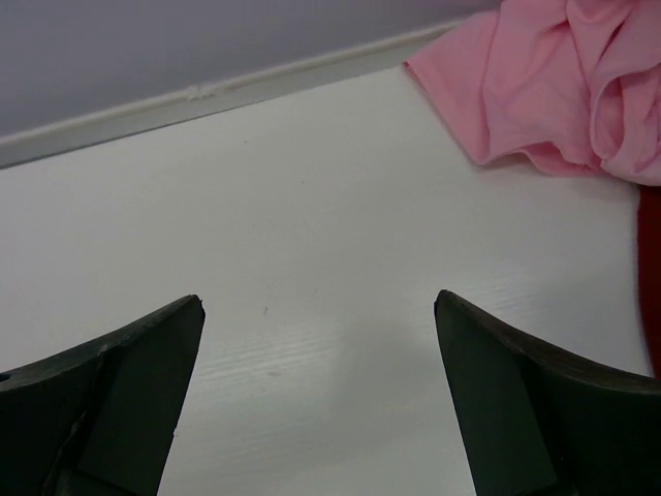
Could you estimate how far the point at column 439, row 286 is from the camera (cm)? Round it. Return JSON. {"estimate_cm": 31}
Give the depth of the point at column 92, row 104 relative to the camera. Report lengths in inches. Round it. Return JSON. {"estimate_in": 16}
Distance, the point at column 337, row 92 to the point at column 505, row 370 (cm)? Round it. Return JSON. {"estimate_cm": 32}
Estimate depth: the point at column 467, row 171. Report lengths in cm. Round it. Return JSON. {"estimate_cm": 33}
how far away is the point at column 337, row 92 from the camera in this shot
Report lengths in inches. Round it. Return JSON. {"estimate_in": 14}
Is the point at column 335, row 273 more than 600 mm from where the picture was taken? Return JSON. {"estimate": false}
